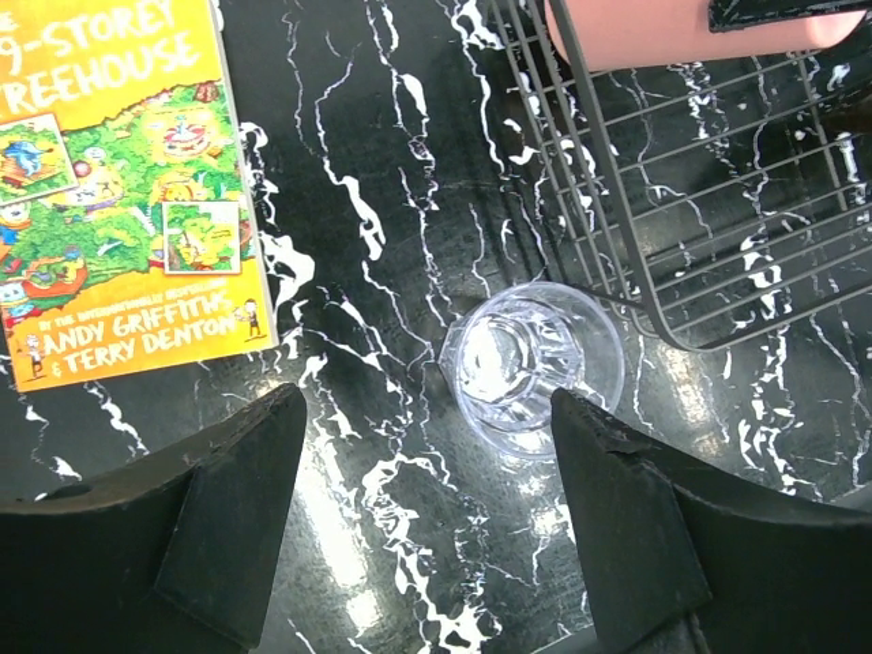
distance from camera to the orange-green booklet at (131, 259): 278 mm.
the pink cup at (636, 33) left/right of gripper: Right.
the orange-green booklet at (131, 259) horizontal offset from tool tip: 161 mm left.
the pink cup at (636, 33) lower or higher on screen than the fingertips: Higher.
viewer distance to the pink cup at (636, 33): 255 mm.
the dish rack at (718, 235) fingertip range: 301 mm.
